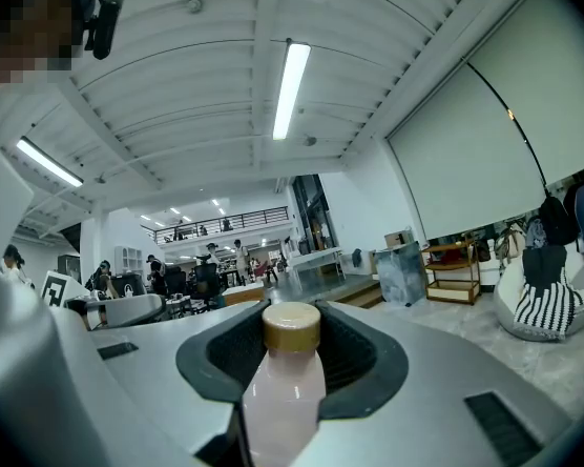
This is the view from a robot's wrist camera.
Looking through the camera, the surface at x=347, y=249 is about 13 feet away.
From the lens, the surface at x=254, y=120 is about 6 feet away.
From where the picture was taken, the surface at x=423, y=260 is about 6 feet away.
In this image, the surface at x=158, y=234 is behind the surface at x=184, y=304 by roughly 10 feet.
